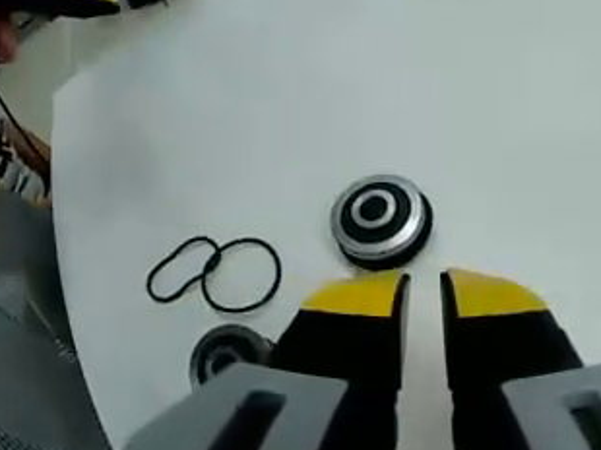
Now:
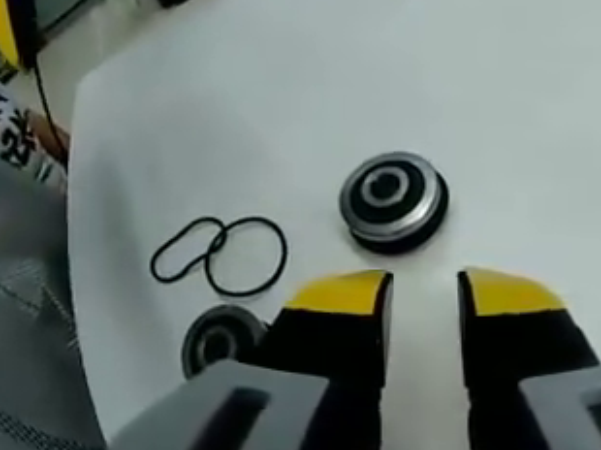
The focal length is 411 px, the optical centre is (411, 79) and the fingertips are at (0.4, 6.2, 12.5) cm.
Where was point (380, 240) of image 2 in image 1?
[371, 258]
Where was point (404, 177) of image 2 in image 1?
[391, 199]
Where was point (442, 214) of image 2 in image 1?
[428, 233]
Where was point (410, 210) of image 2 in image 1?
[398, 230]
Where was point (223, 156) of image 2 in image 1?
[208, 172]
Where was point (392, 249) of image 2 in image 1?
[382, 266]
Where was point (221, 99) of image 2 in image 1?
[204, 117]
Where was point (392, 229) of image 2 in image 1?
[382, 249]
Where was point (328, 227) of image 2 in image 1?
[320, 247]
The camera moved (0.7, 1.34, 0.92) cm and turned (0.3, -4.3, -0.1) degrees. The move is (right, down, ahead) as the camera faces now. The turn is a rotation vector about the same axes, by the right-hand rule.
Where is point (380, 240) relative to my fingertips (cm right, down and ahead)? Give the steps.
Same point in image 1: (371, 258)
Lens distortion: too large to triangulate
Depth: about 14.5 cm
Right of the camera: about -1.2 cm
Down from the camera: about 6.0 cm
From the fingertips = (right, down, depth) - fingertips = (-1.2, 6.0, 14.5) - (0.4, 6.2, 12.5) = (-1.6, -0.2, 2.0) cm
Would the fingertips close on that exact spot? no
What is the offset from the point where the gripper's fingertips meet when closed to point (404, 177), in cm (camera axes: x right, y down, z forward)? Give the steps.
Same point in image 1: (391, 199)
Lens distortion: too large to triangulate
Depth: about 15.8 cm
Right of the camera = (x - centre x) * depth / focal length = (404 - 411) * 15.8 / 411 = -0.3 cm
Down from the camera = (y - centre y) * depth / focal length = (177 - 79) * 15.8 / 411 = 3.8 cm
From the fingertips = (right, down, depth) - fingertips = (-0.3, 3.8, 15.8) - (0.4, 6.2, 12.5) = (-0.7, -2.4, 3.3) cm
Would the fingertips close on that exact spot? no
